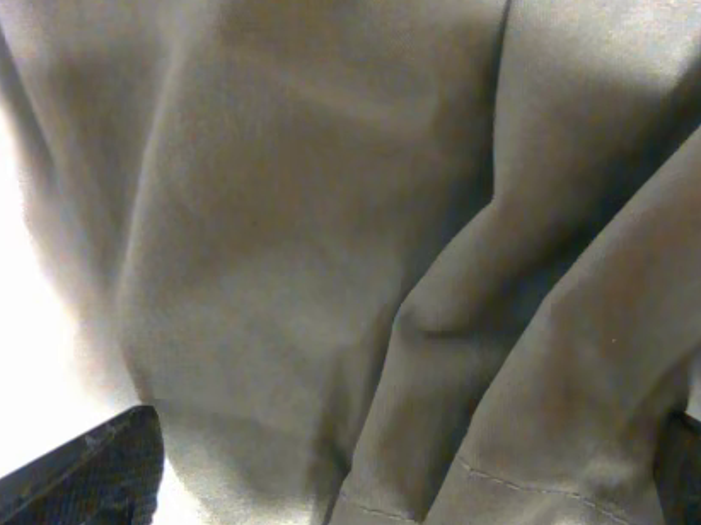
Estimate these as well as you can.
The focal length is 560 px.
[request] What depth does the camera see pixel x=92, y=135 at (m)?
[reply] Estimated at 0.100 m.
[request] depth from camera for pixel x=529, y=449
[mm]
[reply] Around 88 mm.
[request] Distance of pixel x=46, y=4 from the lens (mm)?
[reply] Approximately 94 mm.
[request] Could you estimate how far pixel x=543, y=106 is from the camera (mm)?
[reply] It's about 76 mm away.
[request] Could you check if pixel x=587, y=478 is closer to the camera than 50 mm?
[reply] no
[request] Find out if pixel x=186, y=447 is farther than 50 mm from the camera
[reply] yes
